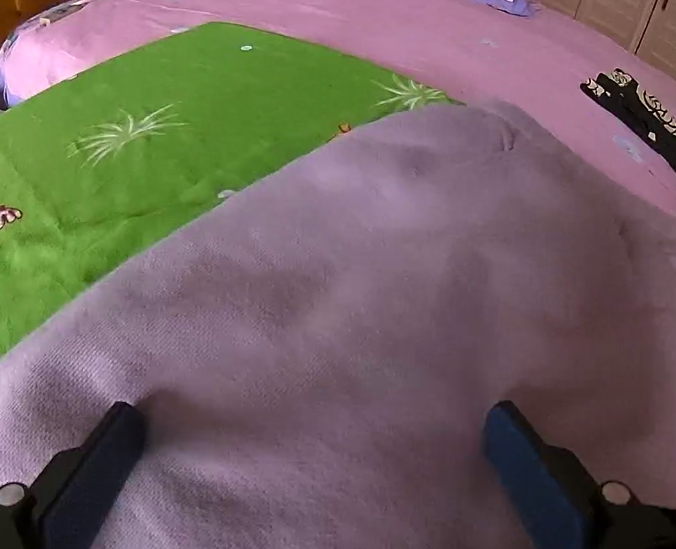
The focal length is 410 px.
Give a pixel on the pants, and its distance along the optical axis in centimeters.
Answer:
[351,321], 12.4 centimeters

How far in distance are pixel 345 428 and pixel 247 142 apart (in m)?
0.159

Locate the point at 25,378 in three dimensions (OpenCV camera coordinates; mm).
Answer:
(-91, 30, 93)

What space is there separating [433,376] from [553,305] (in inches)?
2.02

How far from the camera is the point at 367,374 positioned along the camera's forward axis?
115 millimetres

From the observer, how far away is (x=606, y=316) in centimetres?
13.0

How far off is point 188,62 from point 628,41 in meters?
2.716

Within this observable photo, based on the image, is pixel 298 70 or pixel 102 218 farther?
pixel 298 70

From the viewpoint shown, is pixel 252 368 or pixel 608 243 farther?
pixel 608 243

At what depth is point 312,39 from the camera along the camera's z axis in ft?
1.829

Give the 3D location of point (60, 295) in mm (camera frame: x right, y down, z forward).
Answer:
(-108, 7, 136)

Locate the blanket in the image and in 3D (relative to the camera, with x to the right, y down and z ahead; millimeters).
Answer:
[116,154], at (-118, -66, 195)

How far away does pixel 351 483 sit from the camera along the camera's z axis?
0.096m

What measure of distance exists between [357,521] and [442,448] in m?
0.031

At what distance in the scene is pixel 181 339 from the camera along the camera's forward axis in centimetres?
11.0

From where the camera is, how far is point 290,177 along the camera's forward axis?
0.154m

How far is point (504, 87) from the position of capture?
53.4 centimetres

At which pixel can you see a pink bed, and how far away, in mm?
[451,27], 710 mm

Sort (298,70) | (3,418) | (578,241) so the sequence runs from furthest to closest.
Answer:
1. (298,70)
2. (578,241)
3. (3,418)

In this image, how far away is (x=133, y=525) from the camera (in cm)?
8.1
